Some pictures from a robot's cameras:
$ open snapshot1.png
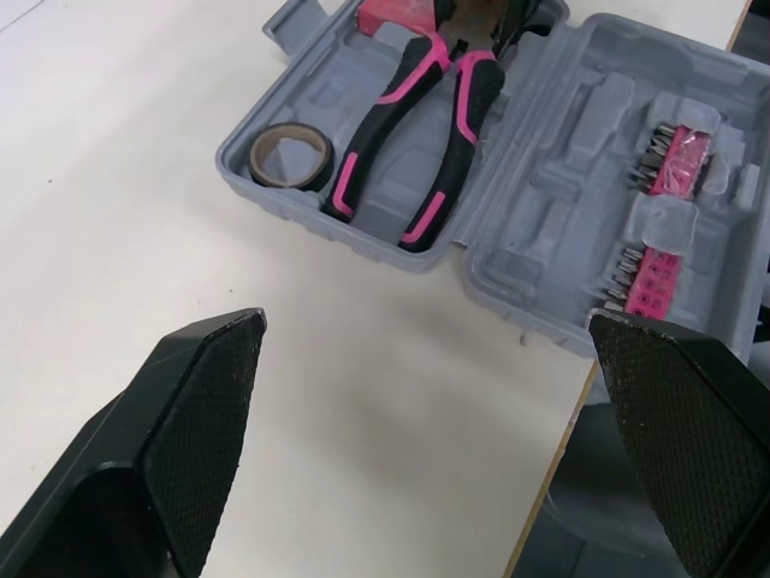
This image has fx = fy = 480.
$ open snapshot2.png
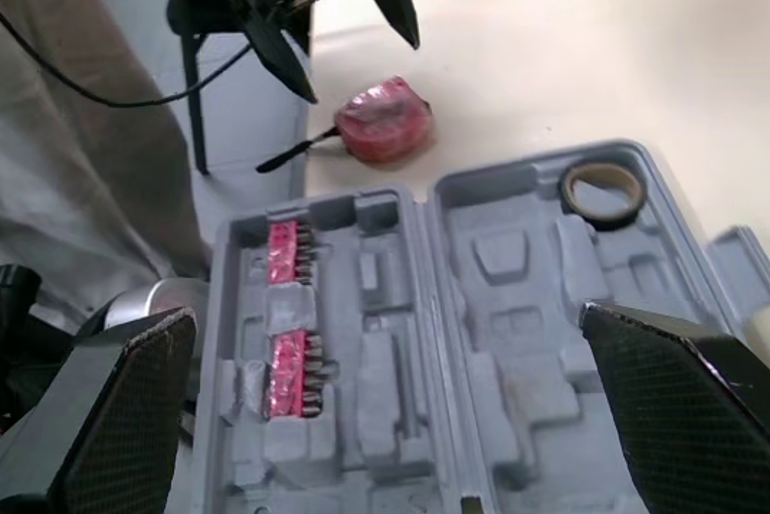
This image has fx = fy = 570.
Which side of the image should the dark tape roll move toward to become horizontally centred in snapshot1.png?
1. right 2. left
1
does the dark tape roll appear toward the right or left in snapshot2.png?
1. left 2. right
2
